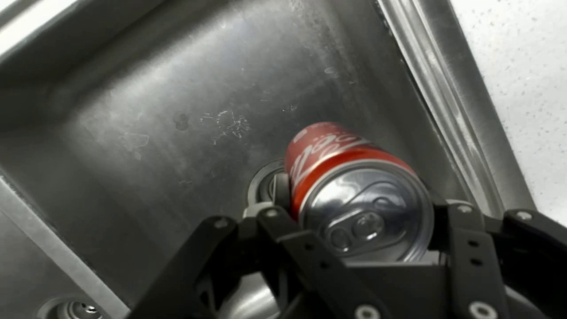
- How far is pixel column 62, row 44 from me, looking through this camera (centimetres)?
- 29.7 centimetres
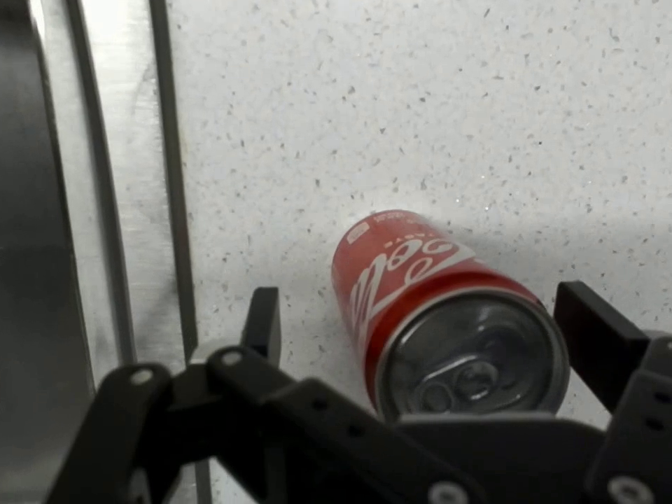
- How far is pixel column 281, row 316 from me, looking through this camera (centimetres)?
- 24.1 centimetres
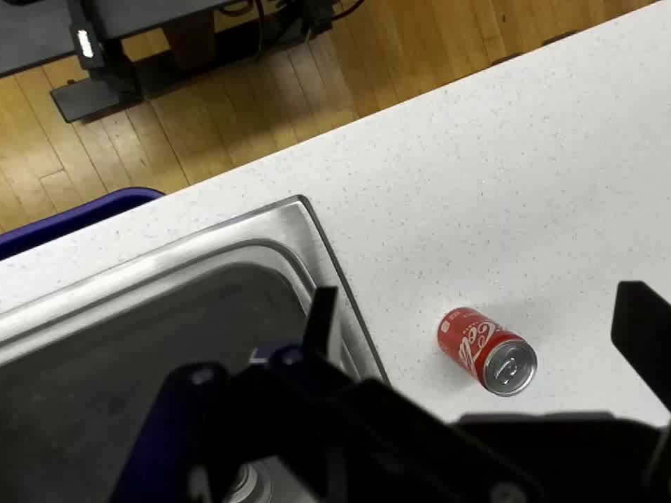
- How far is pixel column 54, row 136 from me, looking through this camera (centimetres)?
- 123.4 centimetres
